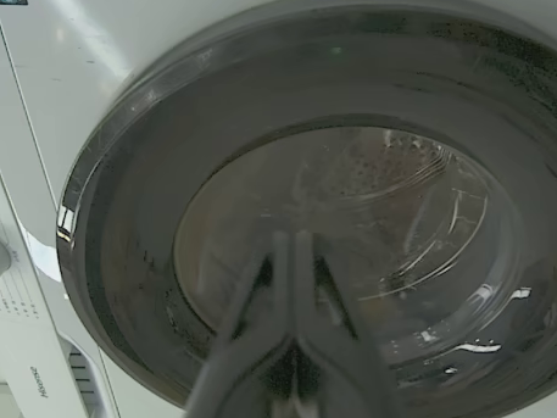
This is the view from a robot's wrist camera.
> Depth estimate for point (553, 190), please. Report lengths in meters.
About 0.436 m from the camera.
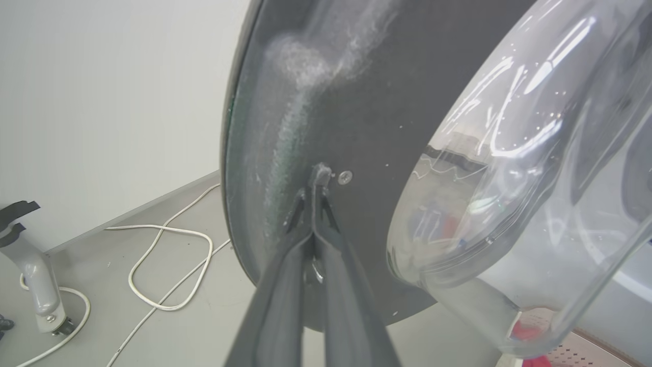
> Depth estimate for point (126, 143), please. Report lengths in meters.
About 0.685 m from the camera.
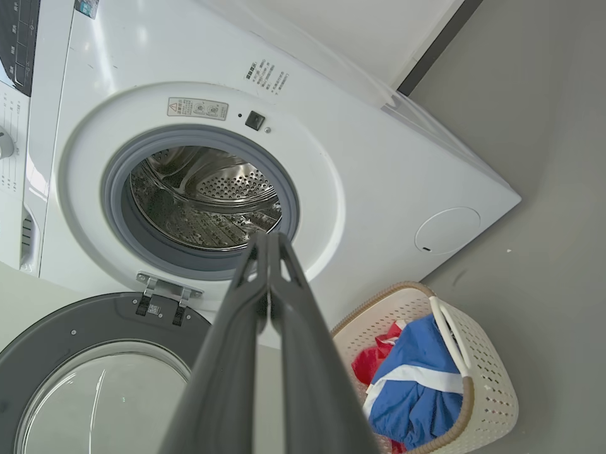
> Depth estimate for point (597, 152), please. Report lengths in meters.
About 0.512 m from the camera.
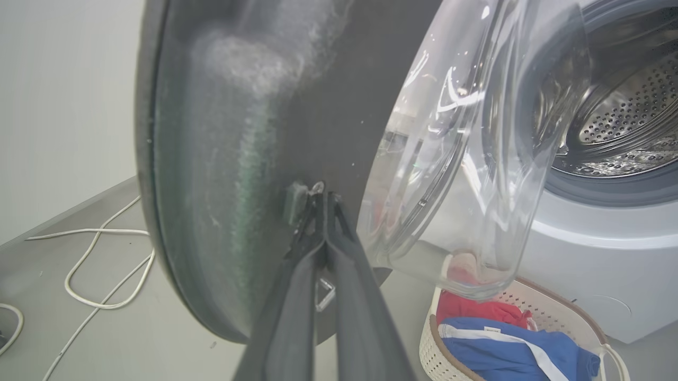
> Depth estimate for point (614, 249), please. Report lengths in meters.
About 0.446 m from the camera.
